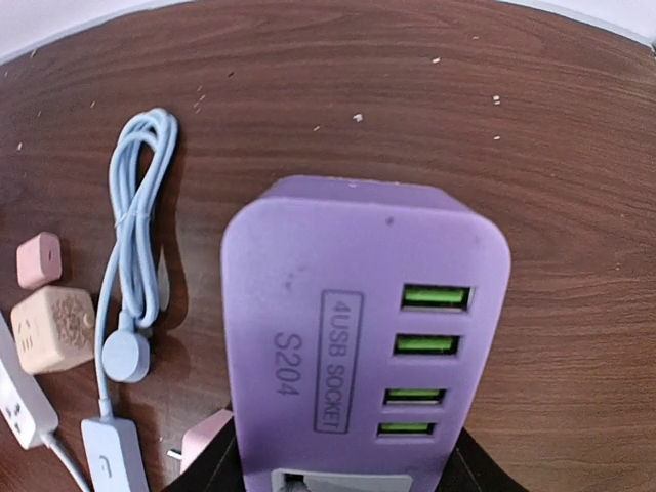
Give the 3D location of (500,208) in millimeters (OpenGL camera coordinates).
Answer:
(118, 25, -226)

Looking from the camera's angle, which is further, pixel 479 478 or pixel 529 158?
pixel 529 158

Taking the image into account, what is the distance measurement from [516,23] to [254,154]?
0.275 m

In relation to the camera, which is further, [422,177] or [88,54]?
[88,54]

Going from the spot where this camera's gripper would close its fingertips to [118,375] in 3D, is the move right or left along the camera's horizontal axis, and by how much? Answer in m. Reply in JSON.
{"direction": "left", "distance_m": 0.149}

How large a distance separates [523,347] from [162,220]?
0.283m

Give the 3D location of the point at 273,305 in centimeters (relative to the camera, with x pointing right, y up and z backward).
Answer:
(-1.0, -1.0, -5.5)

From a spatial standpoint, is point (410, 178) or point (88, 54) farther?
point (88, 54)

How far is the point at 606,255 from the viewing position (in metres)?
0.210

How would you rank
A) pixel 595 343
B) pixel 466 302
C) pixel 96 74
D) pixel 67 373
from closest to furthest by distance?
pixel 466 302 → pixel 595 343 → pixel 67 373 → pixel 96 74

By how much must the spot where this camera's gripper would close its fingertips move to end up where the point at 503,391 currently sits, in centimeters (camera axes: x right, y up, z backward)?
(11.5, -4.6, -11.1)

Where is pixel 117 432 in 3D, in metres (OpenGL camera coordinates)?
(-0.161, -0.140, -0.199)

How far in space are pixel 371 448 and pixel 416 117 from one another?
0.235 metres

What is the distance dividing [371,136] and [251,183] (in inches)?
3.71

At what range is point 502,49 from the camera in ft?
0.819

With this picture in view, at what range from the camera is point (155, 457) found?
218 millimetres

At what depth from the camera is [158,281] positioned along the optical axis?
0.798ft

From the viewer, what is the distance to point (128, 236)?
22.0cm

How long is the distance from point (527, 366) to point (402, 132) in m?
0.190

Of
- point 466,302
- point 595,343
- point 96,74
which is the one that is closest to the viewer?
point 466,302

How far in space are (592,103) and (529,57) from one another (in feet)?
0.232

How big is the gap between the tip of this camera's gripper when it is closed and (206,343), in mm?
167

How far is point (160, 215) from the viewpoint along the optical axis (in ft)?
0.830

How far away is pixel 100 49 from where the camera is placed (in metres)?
0.306

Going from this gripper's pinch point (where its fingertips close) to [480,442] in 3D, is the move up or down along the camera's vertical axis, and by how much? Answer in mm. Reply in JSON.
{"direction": "down", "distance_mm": 82}

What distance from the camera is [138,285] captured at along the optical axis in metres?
0.220

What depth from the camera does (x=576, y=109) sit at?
233 millimetres
